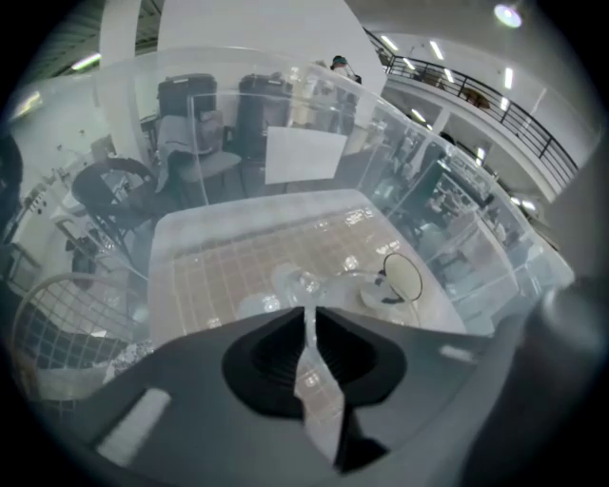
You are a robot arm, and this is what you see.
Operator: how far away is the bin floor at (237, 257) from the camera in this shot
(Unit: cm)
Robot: About 24.7 cm
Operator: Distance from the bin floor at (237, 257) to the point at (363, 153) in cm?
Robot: About 34.9 cm
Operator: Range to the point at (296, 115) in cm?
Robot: About 16.8 cm
